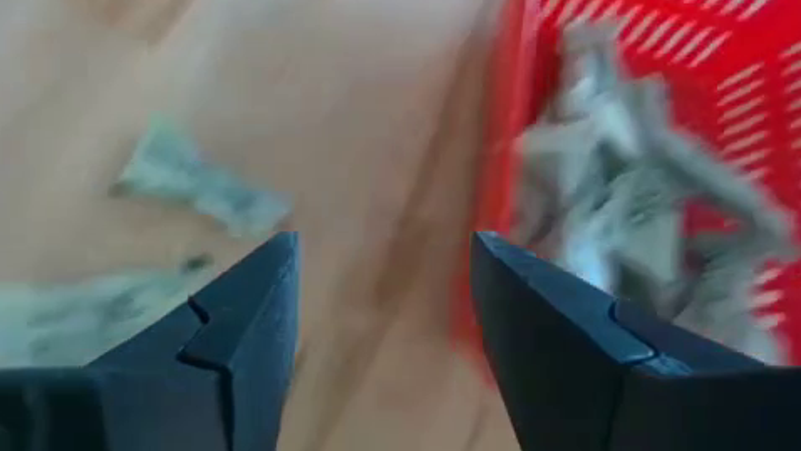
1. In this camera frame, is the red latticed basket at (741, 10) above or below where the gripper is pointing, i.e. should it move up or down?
Up.
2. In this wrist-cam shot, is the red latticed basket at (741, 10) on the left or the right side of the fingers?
Right.
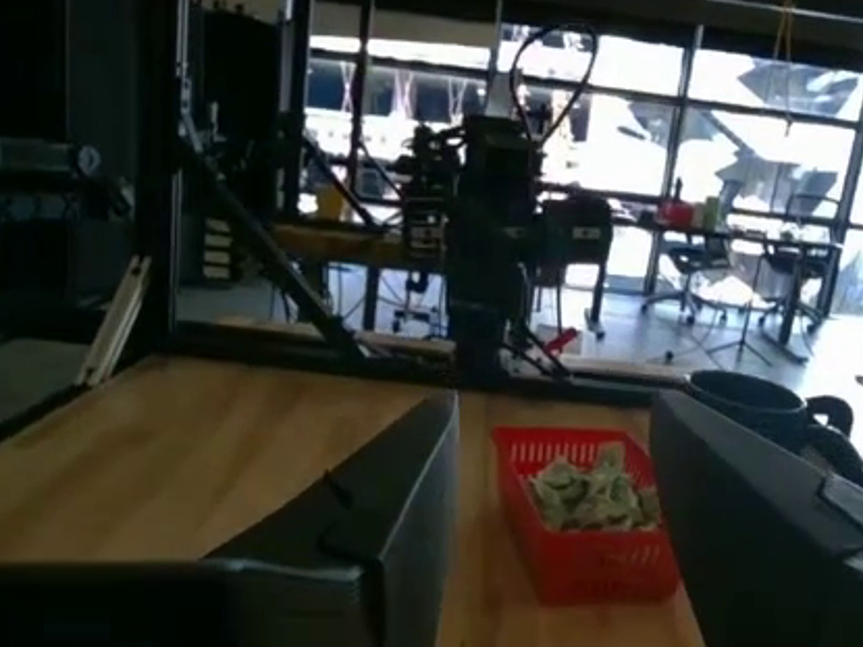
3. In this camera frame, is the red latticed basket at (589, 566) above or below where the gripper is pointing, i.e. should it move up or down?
Down.
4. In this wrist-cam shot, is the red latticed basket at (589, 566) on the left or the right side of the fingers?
Right.
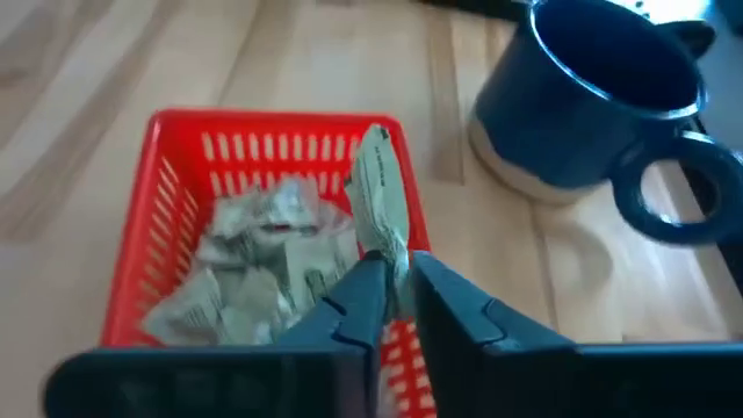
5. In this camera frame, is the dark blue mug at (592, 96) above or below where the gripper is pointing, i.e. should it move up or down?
Up.
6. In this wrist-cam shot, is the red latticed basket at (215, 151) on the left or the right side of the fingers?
Left.
